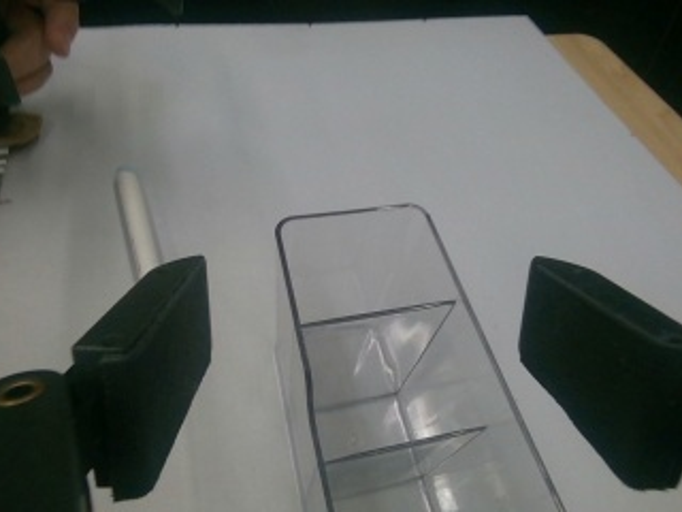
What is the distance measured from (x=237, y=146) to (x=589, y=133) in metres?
0.304

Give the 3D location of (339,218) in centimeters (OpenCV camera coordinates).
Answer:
(-0.1, -1.5, 18.4)

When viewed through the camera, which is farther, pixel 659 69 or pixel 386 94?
pixel 659 69

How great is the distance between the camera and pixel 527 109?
16.81 inches

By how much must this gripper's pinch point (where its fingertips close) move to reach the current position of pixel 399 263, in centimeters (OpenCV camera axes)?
(2.3, -0.3, 9.4)

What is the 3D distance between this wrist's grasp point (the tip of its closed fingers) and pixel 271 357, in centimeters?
15.3

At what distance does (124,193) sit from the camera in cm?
29.0

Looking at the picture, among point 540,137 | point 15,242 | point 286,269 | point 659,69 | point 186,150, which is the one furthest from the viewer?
point 659,69

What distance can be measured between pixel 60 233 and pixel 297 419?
19.2cm

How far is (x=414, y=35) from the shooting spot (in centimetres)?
48.2

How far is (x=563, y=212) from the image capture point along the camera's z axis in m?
0.353

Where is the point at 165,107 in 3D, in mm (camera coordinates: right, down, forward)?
(-140, -118, 361)

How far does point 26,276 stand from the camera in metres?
0.257

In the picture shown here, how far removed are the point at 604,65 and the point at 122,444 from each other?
0.619m

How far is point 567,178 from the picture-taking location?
37.6cm

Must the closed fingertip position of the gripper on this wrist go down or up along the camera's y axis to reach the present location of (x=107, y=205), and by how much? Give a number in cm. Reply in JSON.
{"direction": "up", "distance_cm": 3.9}

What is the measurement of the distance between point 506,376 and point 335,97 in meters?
0.263

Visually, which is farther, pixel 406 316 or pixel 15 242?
pixel 15 242

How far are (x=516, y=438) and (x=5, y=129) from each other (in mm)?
355

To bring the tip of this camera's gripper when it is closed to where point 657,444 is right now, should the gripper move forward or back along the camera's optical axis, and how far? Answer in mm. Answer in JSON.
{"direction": "back", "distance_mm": 39}

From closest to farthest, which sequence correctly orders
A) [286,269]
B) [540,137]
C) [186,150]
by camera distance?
1. [286,269]
2. [186,150]
3. [540,137]

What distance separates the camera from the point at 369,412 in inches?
9.52

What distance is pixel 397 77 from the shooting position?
1.412 feet

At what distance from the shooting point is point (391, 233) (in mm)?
196

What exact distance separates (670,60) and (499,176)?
4.607 ft

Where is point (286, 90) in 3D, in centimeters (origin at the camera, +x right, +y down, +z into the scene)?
(-4.7, -14.2, 39.6)

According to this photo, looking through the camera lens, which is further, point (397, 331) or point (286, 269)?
point (397, 331)
